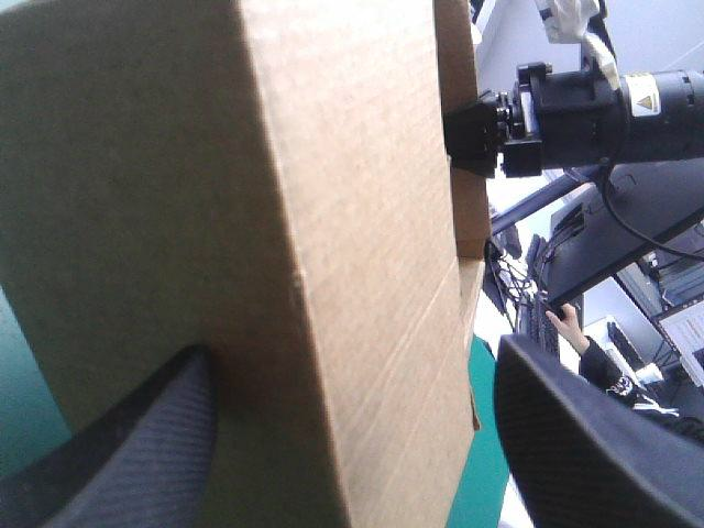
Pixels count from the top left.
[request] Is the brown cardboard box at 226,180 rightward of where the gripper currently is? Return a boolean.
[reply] False
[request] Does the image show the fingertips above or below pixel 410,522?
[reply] Above
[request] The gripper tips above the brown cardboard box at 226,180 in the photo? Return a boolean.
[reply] False
